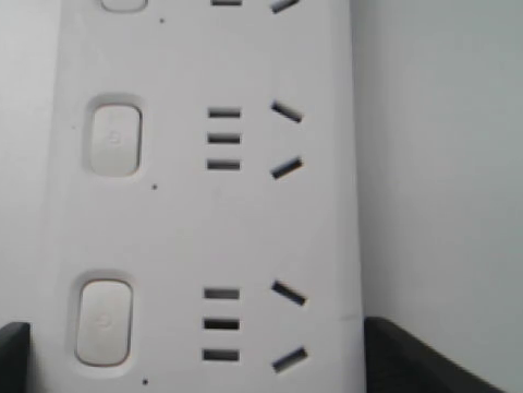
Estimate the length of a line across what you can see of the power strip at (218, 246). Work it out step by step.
True size ≈ 6.3 cm
Edge pixels: (44, 246), (357, 246)
Size in the image = 357 - 44 = 313 px
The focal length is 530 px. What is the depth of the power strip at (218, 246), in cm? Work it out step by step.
Depth = focal length · true size / size in the image = 530 · 6.3 / 313 = 10.7 cm
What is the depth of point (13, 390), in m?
0.103
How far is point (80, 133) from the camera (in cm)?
11.3
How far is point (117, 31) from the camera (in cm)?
11.9
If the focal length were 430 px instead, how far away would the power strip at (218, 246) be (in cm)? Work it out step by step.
Depth = focal length · true size / size in the image = 430 · 6.3 / 313 = 8.7 cm
